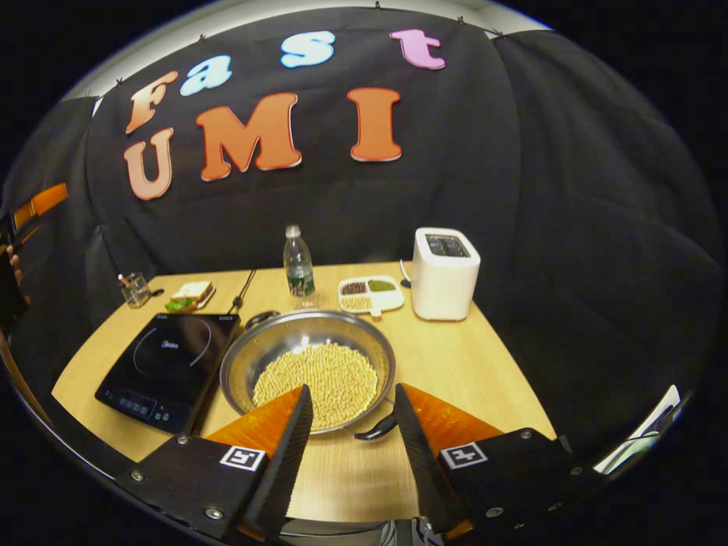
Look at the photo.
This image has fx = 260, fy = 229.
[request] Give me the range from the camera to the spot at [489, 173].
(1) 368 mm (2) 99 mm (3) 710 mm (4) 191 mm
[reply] 3
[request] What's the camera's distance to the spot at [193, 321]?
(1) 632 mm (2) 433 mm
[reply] 2
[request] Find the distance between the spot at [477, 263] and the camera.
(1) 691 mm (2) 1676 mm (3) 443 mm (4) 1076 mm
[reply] 3
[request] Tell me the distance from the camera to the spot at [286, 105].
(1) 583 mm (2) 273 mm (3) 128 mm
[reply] 1
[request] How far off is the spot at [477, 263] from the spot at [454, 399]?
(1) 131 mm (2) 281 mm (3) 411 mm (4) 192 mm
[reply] 2
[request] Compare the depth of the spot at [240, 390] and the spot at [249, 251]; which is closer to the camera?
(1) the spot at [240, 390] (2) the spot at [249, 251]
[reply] 1
